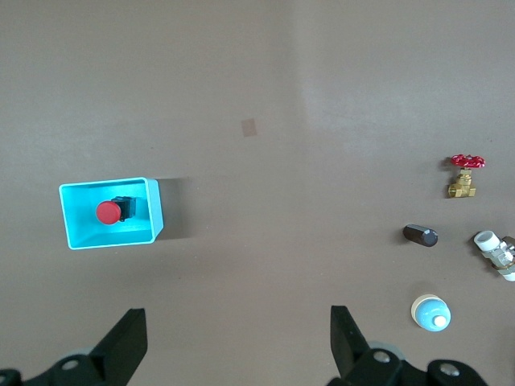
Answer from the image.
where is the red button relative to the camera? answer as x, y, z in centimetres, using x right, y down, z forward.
-23.9, 2.1, 48.9

